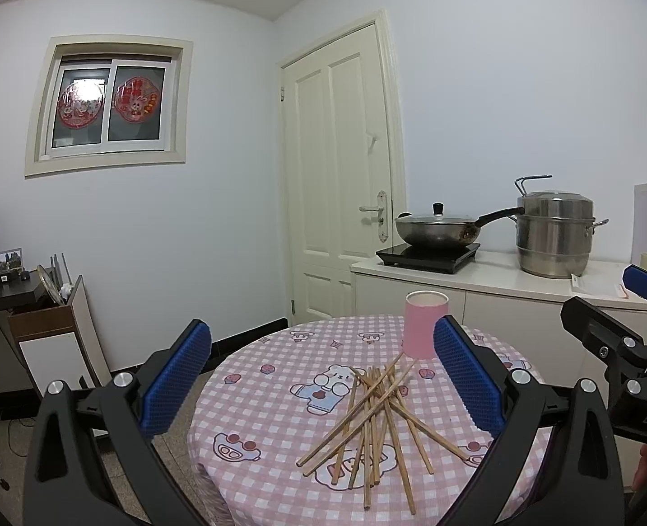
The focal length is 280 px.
> What's the camera depth reading for the spot at (343, 415) (millimetres)?
346 mm
> Can you estimate how far the spot at (495, 245) is from the spot at (168, 263) (millimetres)?
1688 mm
> What's the depth of the spot at (352, 107) in this frame (millimetres)?
1350 mm
> Looking at this photo, what's the depth of the spot at (555, 297) (millimetres)?
490 mm
> How far apart, point to point, are the spot at (235, 95) and the spot at (352, 107) (millimetres)?
836 mm
> Please give distance of the spot at (343, 415) from the spot at (555, 297). Report lengths in millimetres.
551 mm
> I need to know which is nearer the camera, the spot at (235, 95) or the spot at (413, 52).
The spot at (413, 52)
> What's the distance from my viewpoint to the spot at (168, 263) (millimetres)?
1464 mm
